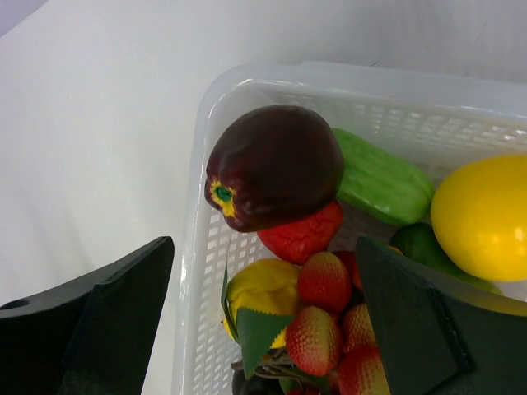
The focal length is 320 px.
I'd like the distance from the camera to the white basket at (443,123). Reply in plain English.
The camera sees the white basket at (443,123) at a depth of 17.9 centimeters.
How far does the white basket at (443,123) sit to either side of the jaws? Reply in plain English.
For the fingers to line up with the white basket at (443,123), the hand should shift 10.1 centimeters right.
